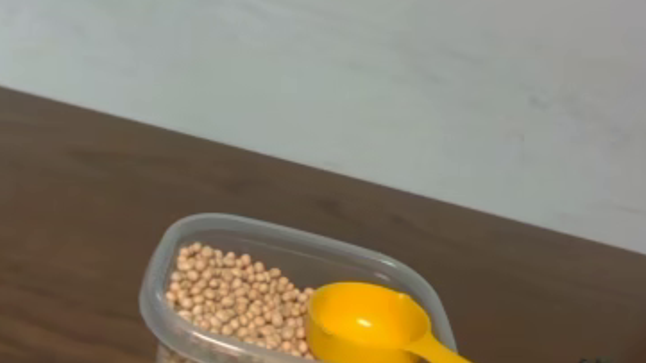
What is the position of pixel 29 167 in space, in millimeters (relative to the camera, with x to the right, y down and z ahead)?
(-242, -12, 459)

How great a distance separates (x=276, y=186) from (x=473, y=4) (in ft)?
0.829

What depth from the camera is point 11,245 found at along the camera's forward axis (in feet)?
1.195

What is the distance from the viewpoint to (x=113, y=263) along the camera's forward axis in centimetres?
38.1

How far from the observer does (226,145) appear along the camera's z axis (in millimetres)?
614

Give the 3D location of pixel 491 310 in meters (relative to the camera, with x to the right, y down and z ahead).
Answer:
(0.136, 0.106, 0.485)

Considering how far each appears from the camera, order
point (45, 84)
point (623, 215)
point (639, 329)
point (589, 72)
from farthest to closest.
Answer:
point (623, 215)
point (589, 72)
point (45, 84)
point (639, 329)

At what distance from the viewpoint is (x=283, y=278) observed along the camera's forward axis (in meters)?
0.332

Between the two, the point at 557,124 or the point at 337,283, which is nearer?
the point at 337,283

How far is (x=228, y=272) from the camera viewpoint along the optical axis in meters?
0.310

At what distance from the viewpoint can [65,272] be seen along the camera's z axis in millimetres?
358

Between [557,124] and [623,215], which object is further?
[623,215]

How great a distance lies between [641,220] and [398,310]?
0.491 m

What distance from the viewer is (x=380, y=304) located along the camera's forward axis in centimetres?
32.5

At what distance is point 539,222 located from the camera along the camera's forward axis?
68.7cm

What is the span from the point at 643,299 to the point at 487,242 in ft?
0.516

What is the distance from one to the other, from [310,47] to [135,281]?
0.309 meters
